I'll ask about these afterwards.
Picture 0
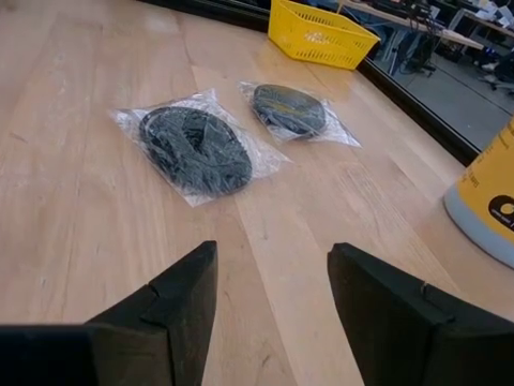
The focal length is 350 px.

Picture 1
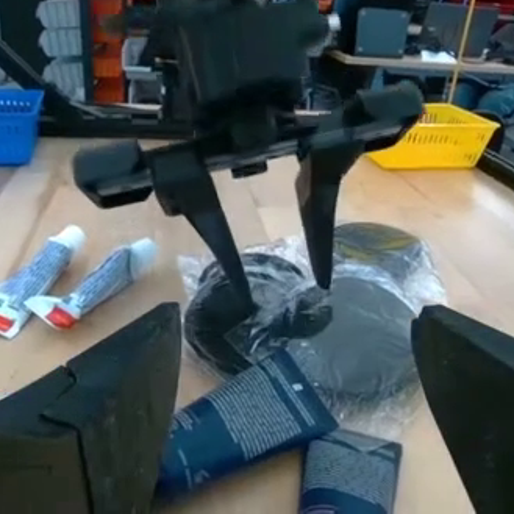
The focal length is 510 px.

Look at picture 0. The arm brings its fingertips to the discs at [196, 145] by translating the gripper 4.2 centimeters left, 0.1 centimeters up and 15.5 centimeters forward.
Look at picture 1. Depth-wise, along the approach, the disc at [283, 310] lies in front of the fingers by 16.3 centimeters.
